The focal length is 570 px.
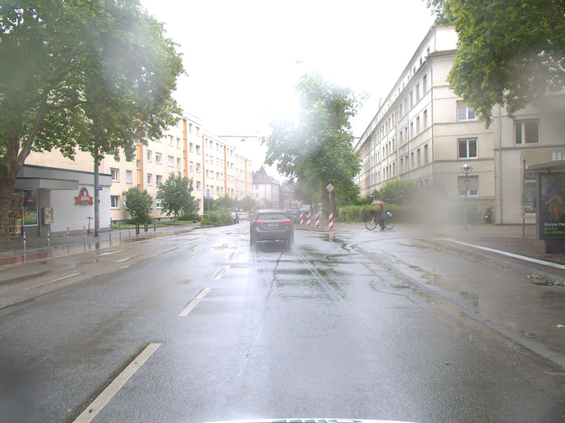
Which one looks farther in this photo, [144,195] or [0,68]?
[144,195]

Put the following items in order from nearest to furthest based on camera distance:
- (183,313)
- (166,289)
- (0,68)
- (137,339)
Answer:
(137,339), (183,313), (166,289), (0,68)

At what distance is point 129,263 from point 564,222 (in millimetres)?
12761

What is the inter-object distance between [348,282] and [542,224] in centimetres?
2385

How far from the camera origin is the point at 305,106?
6355 centimetres

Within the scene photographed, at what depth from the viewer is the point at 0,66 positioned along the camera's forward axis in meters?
20.8

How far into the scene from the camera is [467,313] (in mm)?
8831

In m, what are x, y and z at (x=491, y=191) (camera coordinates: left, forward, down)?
(-17.00, 46.24, -1.54)

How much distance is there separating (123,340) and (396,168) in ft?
219

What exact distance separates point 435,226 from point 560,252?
20.4 m

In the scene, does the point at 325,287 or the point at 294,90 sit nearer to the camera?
the point at 325,287

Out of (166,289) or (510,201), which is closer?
(166,289)

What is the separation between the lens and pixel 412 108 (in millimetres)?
57924

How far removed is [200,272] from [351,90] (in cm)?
5680

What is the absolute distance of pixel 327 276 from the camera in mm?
37235

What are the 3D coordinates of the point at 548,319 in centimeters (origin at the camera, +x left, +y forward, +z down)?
(-379, 812, 148)

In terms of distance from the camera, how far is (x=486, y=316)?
8.53m

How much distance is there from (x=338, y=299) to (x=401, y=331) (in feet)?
97.6

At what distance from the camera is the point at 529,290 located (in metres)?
11.0

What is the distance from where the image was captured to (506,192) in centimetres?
3738

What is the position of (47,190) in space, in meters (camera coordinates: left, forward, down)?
(15.24, 37.11, -1.30)

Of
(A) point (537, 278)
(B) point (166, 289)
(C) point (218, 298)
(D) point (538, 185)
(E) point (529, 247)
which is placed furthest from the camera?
(E) point (529, 247)

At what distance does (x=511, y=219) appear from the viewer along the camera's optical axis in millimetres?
37313
